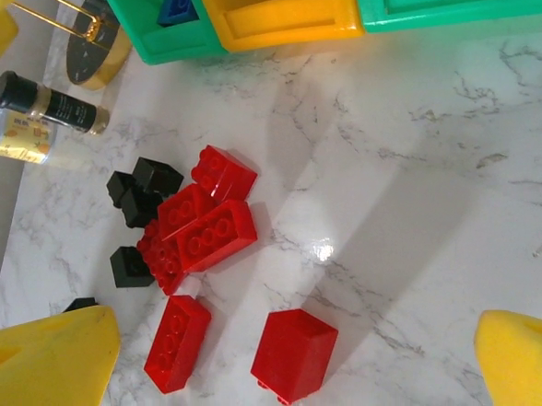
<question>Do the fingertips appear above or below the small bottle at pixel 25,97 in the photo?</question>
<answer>The fingertips appear below the small bottle at pixel 25,97 in the photo.</answer>
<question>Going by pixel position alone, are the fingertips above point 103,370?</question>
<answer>Yes.</answer>
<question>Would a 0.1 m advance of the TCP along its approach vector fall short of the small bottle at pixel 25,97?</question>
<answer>Yes</answer>
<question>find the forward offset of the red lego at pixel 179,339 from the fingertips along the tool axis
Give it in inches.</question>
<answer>Projected onto the approach axis, the distance from the fingertips to the red lego at pixel 179,339 comes to 5.0 in.</answer>
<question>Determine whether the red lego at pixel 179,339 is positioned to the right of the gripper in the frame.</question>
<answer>No</answer>
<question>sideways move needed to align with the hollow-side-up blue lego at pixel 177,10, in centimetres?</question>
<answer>The horizontal offset in the image from the tool tip to the hollow-side-up blue lego at pixel 177,10 is 10.8 cm left.</answer>
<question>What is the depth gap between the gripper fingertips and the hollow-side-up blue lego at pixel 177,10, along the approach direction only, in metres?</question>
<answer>Only counting the approach direction, the hollow-side-up blue lego at pixel 177,10 is forward of the fingertip plane by 0.285 m.</answer>
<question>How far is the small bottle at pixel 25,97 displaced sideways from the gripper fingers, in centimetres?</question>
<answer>Taken left-right from the claw, the small bottle at pixel 25,97 is located 28.5 cm left.</answer>
